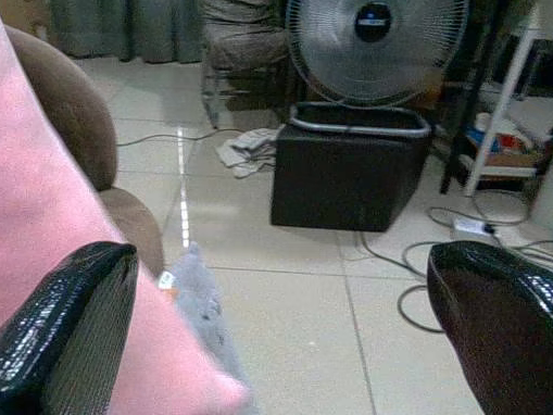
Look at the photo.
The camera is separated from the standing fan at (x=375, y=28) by 1138 millimeters.
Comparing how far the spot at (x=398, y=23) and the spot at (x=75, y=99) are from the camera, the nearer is the spot at (x=75, y=99).
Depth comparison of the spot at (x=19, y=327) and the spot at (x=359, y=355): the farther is the spot at (x=359, y=355).
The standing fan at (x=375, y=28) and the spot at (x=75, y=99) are 751 millimeters apart.
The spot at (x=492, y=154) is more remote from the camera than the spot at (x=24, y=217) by 1355 millimeters.
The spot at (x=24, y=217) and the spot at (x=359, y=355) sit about 879 millimeters from each other.
